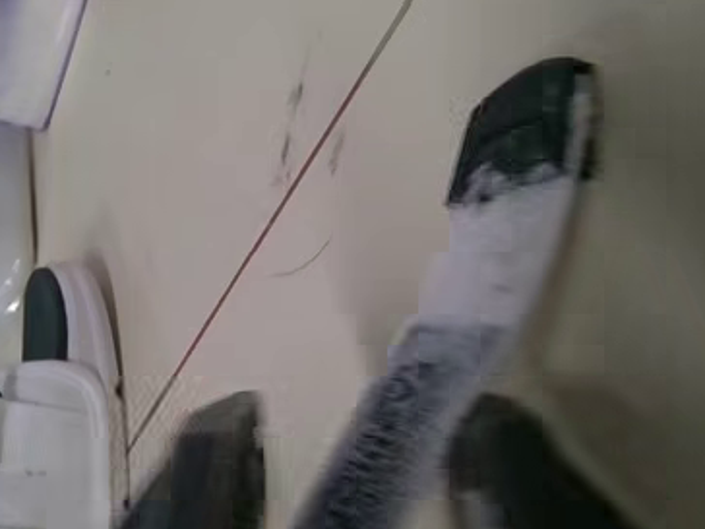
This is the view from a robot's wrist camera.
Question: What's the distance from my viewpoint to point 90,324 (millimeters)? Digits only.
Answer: 257

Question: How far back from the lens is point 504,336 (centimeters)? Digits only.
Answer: 8.6

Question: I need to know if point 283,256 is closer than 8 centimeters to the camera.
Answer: No

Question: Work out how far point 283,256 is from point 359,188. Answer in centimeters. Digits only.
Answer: 2.9

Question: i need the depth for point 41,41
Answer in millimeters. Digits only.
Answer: 347

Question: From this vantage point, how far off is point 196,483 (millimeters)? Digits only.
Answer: 71

